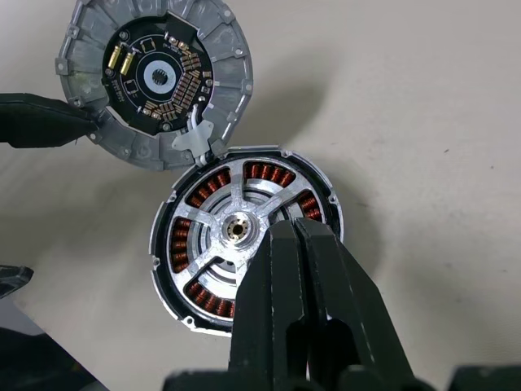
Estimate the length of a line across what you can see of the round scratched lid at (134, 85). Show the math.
Real span ≈ 9.9 cm
Opposite edges: (62, 85), (252, 85)
Span in pixels = 252 - 62 = 190 px
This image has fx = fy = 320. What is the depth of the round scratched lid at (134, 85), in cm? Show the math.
Depth = focal length × real span / span in pixels = 320 × 9.9 / 190 = 16.7 cm
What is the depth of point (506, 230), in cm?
15.3
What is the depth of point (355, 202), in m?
0.180
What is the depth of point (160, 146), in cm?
17.9
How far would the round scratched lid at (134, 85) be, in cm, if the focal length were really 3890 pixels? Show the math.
Depth = focal length × real span / span in pixels = 3890 × 9.9 / 190 = 202.7 cm
